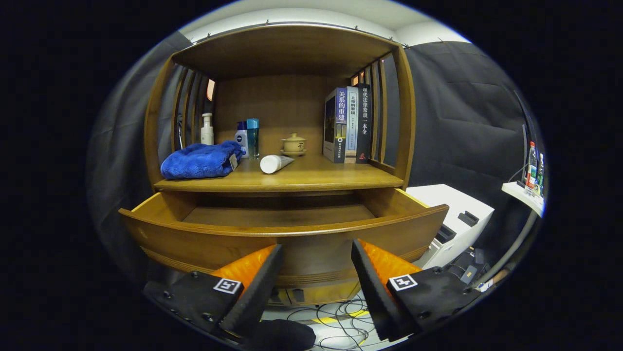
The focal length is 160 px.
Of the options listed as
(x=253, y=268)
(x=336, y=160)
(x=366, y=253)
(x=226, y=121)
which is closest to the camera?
(x=253, y=268)

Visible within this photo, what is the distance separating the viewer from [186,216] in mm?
313

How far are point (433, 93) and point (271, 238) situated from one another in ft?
4.743

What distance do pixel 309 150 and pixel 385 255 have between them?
52.9cm

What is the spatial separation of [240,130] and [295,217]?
0.354 meters

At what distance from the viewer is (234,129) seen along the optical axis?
0.514m

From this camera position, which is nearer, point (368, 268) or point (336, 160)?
point (368, 268)

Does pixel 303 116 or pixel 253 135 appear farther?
pixel 303 116

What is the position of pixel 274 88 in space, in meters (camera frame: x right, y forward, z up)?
(-0.155, 0.485, 0.400)

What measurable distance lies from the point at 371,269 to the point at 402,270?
0.074 ft

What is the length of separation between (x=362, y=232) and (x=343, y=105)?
36.4 centimetres

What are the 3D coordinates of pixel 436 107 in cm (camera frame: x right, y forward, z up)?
(92.3, 82.3, 65.3)

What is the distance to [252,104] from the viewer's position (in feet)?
1.619

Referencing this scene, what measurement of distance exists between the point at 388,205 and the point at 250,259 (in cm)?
28.7

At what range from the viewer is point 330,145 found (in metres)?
0.452

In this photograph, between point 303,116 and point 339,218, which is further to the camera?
point 303,116

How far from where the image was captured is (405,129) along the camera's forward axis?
0.859 feet

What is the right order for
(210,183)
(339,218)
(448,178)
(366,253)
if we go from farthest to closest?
(448,178) → (339,218) → (210,183) → (366,253)

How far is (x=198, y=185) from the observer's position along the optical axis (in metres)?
0.236

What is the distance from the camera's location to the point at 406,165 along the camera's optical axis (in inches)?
10.92

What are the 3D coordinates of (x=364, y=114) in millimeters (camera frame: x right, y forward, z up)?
(132, 385, 211)

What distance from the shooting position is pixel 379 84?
0.346m

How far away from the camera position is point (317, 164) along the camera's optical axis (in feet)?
1.342
